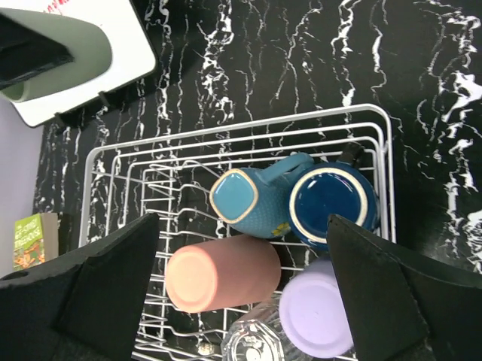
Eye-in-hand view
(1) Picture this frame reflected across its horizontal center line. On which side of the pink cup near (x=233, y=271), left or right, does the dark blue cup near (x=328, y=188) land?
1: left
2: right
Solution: 2
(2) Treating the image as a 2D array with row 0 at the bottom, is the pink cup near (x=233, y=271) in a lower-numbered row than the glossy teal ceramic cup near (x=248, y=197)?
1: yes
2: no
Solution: 1
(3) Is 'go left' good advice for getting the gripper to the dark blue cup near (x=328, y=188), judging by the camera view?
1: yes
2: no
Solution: 2
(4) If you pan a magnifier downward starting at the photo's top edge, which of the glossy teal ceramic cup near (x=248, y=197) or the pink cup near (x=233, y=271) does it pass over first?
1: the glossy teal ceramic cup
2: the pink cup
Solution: 1
